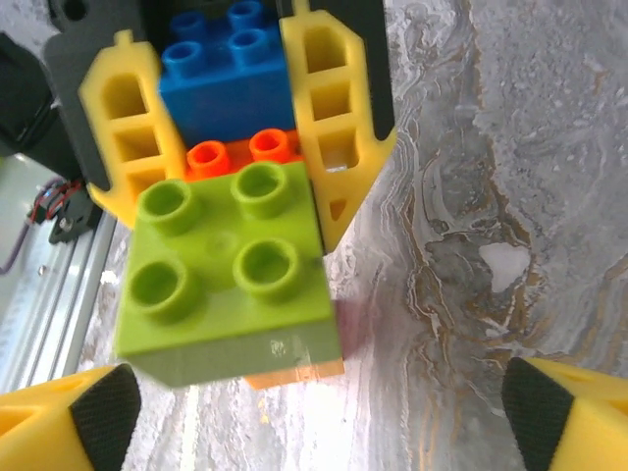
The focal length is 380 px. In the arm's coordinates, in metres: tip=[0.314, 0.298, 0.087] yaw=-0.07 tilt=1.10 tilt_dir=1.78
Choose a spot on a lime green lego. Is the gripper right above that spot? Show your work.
Lime green lego: pixel (226, 294)
Where the gripper would land: (319, 380)
Error right in the picture ~ 0.002 m
Error up in the picture ~ 0.007 m
Picture right, in the arm's axes = (cos(yaw), sin(yaw)) = (cos(-0.07), sin(-0.07)) = (0.998, -0.070)
Picture up, in the arm's axes = (-sin(yaw), cos(yaw)) = (0.070, 0.998)
Move = error right * picture right + error up * picture up = 0.002 * (0.998, -0.070) + 0.007 * (0.070, 0.998) = (0.002, 0.007) m
Target = tip + move = (0.314, 0.298) + (0.002, 0.007) = (0.316, 0.305) m
Distance to move = sqrt(0.002**2 + 0.007**2) = 0.007 m
Lined up (within 0.02 m)? 0.007 < 0.02, so yes
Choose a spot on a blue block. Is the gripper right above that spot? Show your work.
Blue block: pixel (226, 92)
Where the gripper would land: (319, 380)
Error right in the picture ~ -0.001 m
Error up in the picture ~ 0.058 m
Picture right, in the arm's axes = (cos(yaw), sin(yaw)) = (cos(-0.07), sin(-0.07)) = (0.998, -0.070)
Picture up, in the arm's axes = (-sin(yaw), cos(yaw)) = (0.070, 0.998)
Move = error right * picture right + error up * picture up = -0.001 * (0.998, -0.070) + 0.058 * (0.070, 0.998) = (0.003, 0.058) m
Target = tip + move = (0.314, 0.298) + (0.003, 0.058) = (0.317, 0.356) m
Distance to move = sqrt(0.003**2 + 0.058**2) = 0.058 m
Lined up (within 0.02 m)? 0.058 >= 0.02, so no
